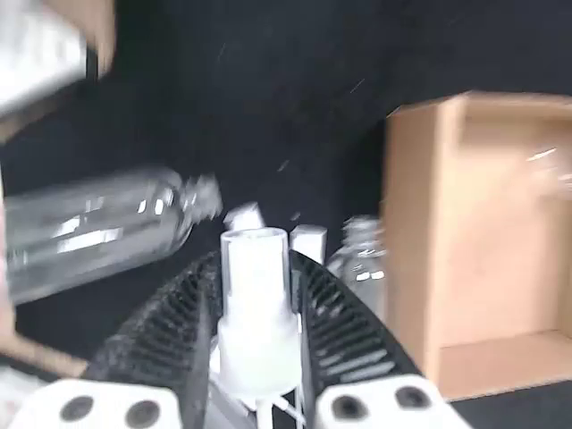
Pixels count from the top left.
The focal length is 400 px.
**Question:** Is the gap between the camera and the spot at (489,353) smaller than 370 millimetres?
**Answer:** yes

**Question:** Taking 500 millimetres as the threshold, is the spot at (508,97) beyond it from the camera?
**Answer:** no

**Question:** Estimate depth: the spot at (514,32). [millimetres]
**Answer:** 275

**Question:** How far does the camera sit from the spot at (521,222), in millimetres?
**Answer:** 288

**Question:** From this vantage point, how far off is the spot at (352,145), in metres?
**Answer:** 0.25

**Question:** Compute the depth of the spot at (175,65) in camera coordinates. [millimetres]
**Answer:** 216

